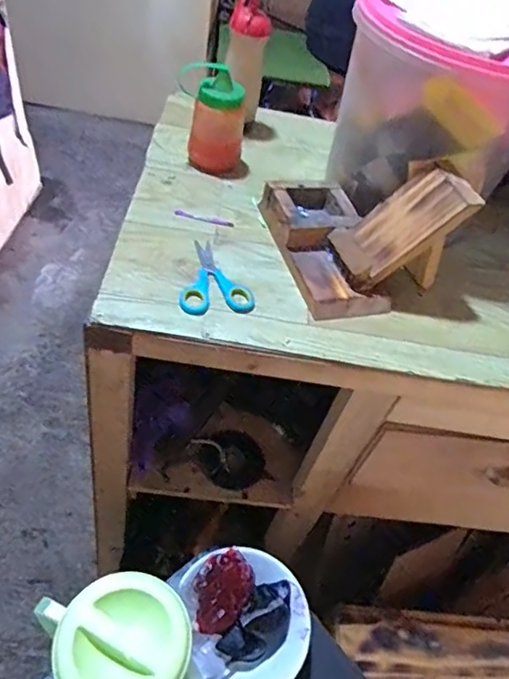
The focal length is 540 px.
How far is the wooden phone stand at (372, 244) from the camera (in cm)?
61.6
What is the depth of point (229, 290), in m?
0.585
